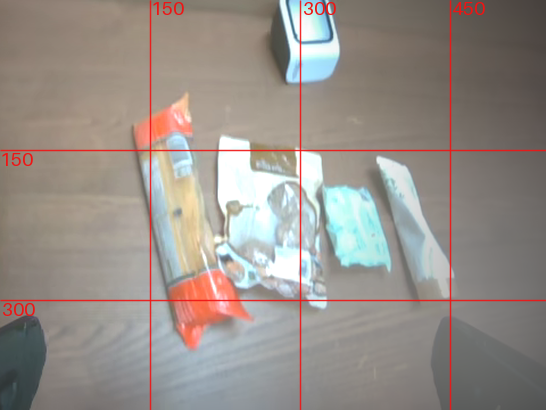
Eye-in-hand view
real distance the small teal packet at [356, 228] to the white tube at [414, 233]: 8 cm
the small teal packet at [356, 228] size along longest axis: 12 cm
